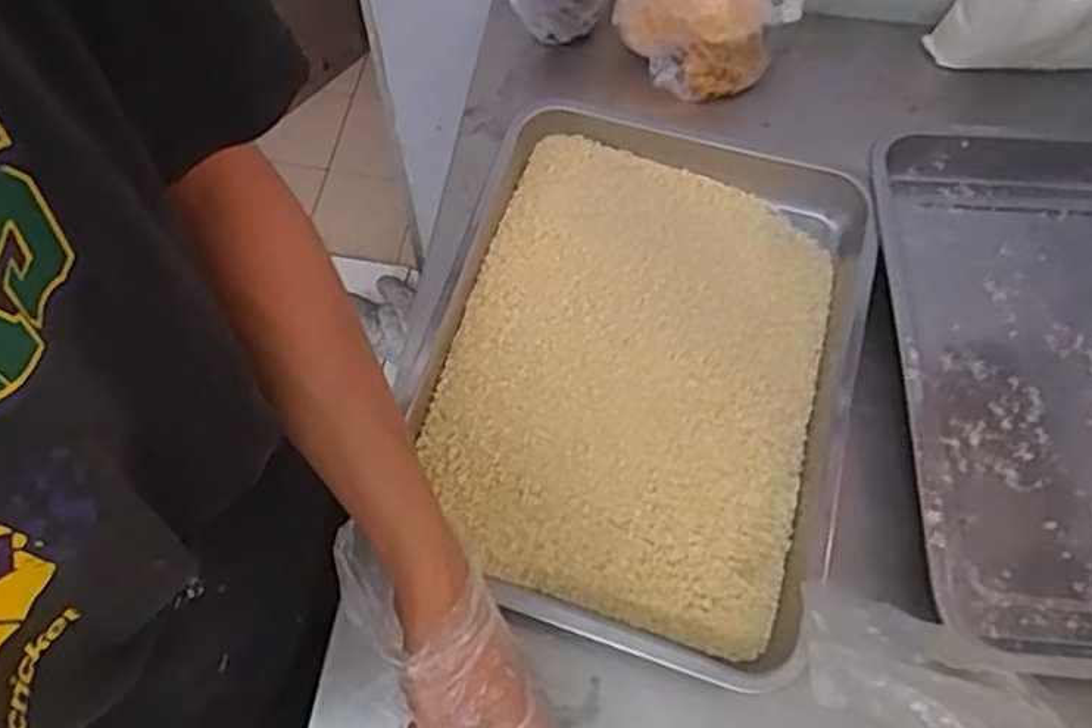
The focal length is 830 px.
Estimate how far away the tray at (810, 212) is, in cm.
59.5
